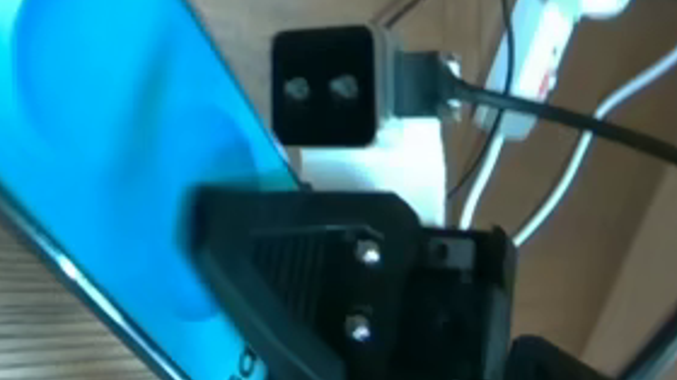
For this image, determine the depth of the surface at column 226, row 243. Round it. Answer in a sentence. The camera sees the surface at column 226, row 243 at a depth of 18 centimetres.
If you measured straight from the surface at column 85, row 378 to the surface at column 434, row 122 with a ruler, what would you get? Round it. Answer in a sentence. A string stretched from the surface at column 85, row 378 to the surface at column 434, row 122 would measure 26 centimetres.
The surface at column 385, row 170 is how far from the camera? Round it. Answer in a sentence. The surface at column 385, row 170 has a depth from the camera of 27 centimetres.
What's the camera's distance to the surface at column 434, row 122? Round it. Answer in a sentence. Seen from the camera, the surface at column 434, row 122 lies at a depth of 27 centimetres.
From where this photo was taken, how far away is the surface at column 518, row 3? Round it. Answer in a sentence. Measured from the camera, the surface at column 518, row 3 is 58 centimetres away.
